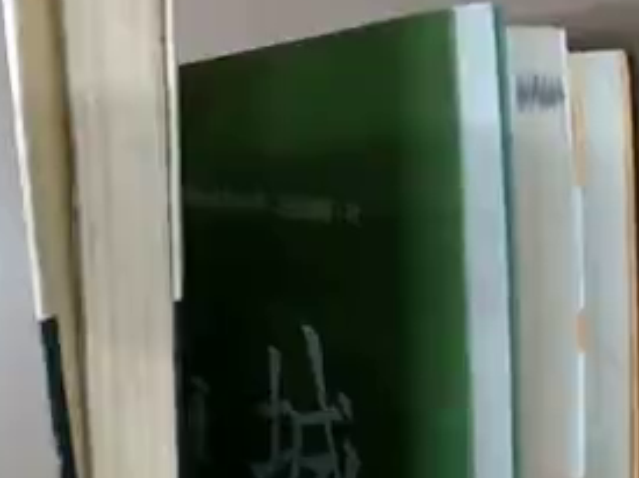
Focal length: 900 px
camera to the green cover at pixel (328, 360) distance pls
1) 30.0 cm
2) 18.1 cm
3) 49.8 cm
4) 11.0 cm
-> 2) 18.1 cm
Does the camera see the surface at (354, 168) at a greater distance than the surface at (66, 356)?
1) No
2) Yes
-> 2) Yes
Which one is closer to the lens, the surface at (338, 1) or the surface at (87, 261), in this image?
1) the surface at (338, 1)
2) the surface at (87, 261)
-> 2) the surface at (87, 261)
Judging from the image, how far is the green cover at pixel (328, 360) from the surface at (87, 261)?
1) 8.5 cm
2) 16.0 cm
-> 1) 8.5 cm
what is the distance from camera to the surface at (482, 31) minus the distance to the surface at (105, 70)
1) 4.3 cm
2) 2.7 cm
-> 1) 4.3 cm
Say the depth of the surface at (347, 407).
1) 32.9 cm
2) 17.7 cm
3) 61.2 cm
4) 113.7 cm
-> 2) 17.7 cm
How far is the surface at (105, 70) to the surface at (338, 1)?
1) 15.4 cm
2) 1.6 cm
3) 3.3 cm
4) 7.2 cm
-> 1) 15.4 cm
